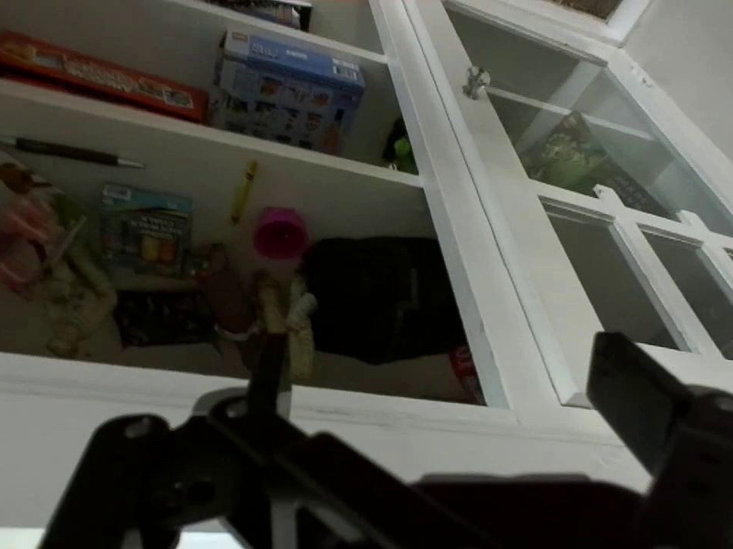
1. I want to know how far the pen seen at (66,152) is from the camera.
About 21.0 in.
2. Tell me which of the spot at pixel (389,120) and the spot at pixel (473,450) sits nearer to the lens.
Should be the spot at pixel (473,450).
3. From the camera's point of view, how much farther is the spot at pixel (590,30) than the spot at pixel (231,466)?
43.1 in behind.
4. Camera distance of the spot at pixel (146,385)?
Estimated at 11.5 in.
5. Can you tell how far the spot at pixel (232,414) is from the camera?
The spot at pixel (232,414) sits about 4.4 in away.
